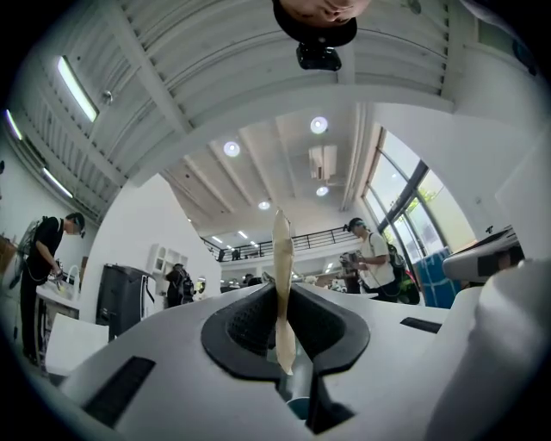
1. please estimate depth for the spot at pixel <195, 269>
It's roughly 345.2 cm from the lens.
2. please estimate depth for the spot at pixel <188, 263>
It's roughly 325.6 cm from the lens.
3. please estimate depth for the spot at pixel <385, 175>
It's roughly 356.1 cm from the lens.
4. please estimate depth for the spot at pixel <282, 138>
It's roughly 439.1 cm from the lens.
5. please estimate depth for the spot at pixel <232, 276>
It's roughly 636.4 cm from the lens.
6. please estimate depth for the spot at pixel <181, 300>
It's roughly 193.3 cm from the lens.
